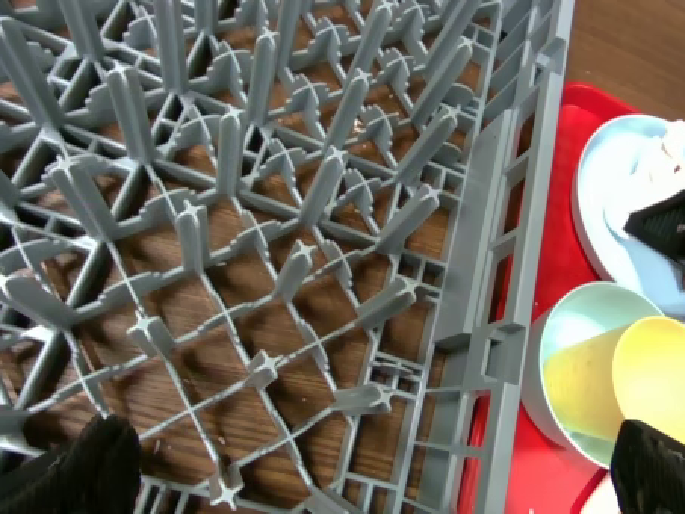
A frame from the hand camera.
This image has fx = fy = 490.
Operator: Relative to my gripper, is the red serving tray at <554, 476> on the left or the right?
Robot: Right
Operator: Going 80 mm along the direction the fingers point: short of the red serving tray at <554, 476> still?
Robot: Yep
